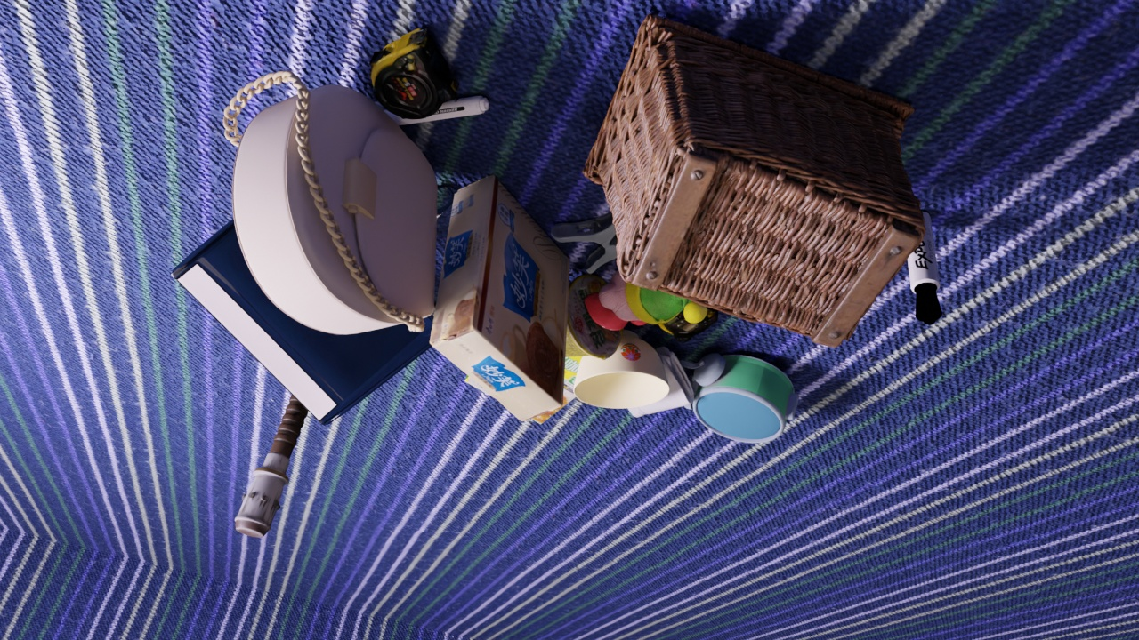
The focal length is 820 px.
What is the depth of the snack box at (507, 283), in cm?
84.2
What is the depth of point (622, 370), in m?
0.982
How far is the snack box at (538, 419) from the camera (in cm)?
110.9
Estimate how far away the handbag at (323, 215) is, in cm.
73.5
